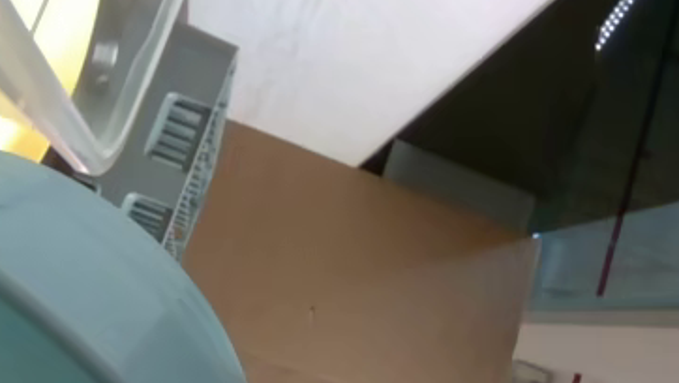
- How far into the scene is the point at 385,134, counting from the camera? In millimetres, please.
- 1061 mm
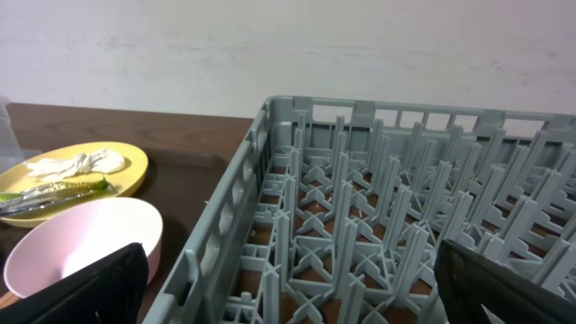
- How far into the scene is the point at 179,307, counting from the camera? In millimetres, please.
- 174 mm
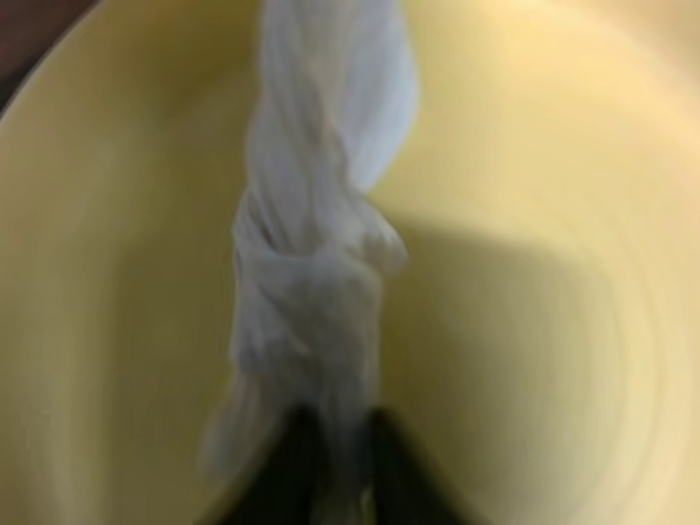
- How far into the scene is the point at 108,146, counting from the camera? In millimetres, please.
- 100 mm
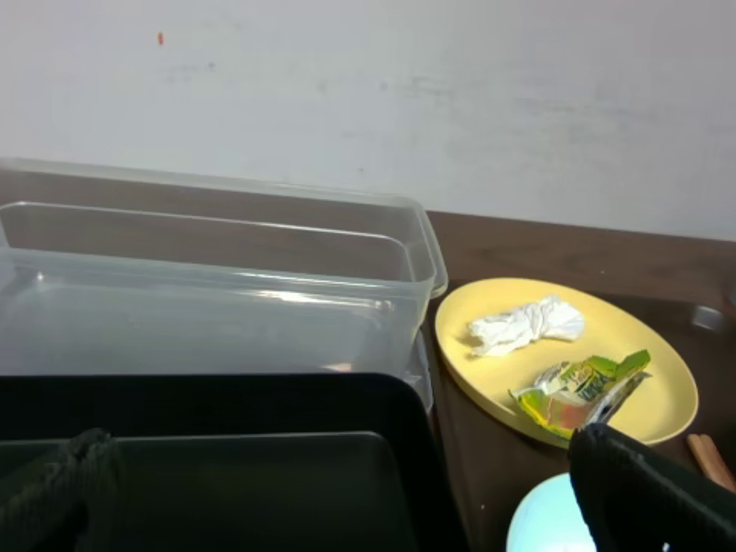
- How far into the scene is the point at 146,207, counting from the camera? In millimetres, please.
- 371 mm
